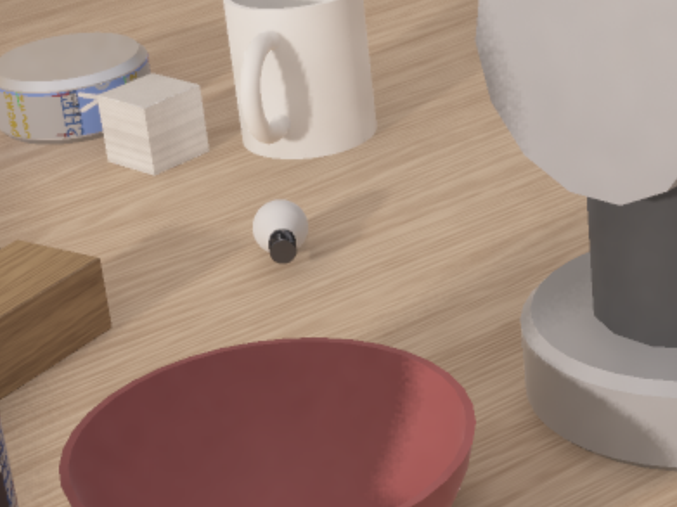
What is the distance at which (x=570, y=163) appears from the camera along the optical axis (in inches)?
24.54

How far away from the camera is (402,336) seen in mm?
753

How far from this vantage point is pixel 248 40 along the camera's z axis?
36.17 inches

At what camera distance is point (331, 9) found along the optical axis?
0.909m

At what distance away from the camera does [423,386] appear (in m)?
0.631

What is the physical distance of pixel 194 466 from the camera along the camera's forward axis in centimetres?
64.7

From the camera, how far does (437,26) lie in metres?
1.100

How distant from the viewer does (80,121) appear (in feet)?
3.220
